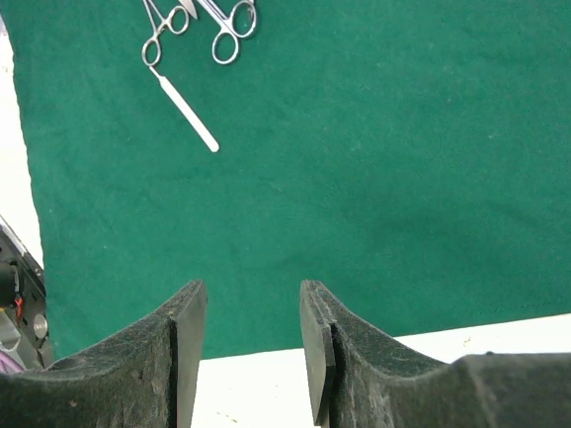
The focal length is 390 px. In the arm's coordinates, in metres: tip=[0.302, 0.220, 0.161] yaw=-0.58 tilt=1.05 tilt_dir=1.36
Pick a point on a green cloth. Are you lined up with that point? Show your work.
Green cloth: at (397, 165)
Where the gripper would land, going straight down: (366, 275)
Offset right in the image ~ 0.024 m
Offset up in the image ~ 0.073 m
Image right, in the arm's axes = (cos(yaw), sin(yaw)) = (cos(-0.58), sin(-0.58)) = (0.836, -0.548)
Image up, in the arm's axes = (-sin(yaw), cos(yaw)) = (0.548, 0.836)
Move = offset right * image right + offset up * image up = 0.024 * (0.836, -0.548) + 0.073 * (0.548, 0.836) = (0.060, 0.048) m
New position = tip + move = (0.302, 0.220) + (0.060, 0.048) = (0.362, 0.268) m
Distance to move = sqrt(0.060**2 + 0.048**2) = 0.077 m
Lined up (within 0.02 m)? 0.077 >= 0.02, so no
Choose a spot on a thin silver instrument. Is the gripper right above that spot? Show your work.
Thin silver instrument: at (225, 22)
Where the gripper would land, going straight down: (366, 275)
Offset right in the image ~ -0.115 m
Offset up in the image ~ 0.216 m
Image right, in the arm's axes = (cos(yaw), sin(yaw)) = (cos(-0.58), sin(-0.58)) = (0.836, -0.548)
Image up, in the arm's axes = (-sin(yaw), cos(yaw)) = (0.548, 0.836)
Move = offset right * image right + offset up * image up = -0.115 * (0.836, -0.548) + 0.216 * (0.548, 0.836) = (0.022, 0.244) m
New position = tip + move = (0.302, 0.220) + (0.022, 0.244) = (0.324, 0.464) m
Distance to move = sqrt(0.022**2 + 0.244**2) = 0.245 m
Lined up (within 0.02 m)? 0.245 >= 0.02, so no
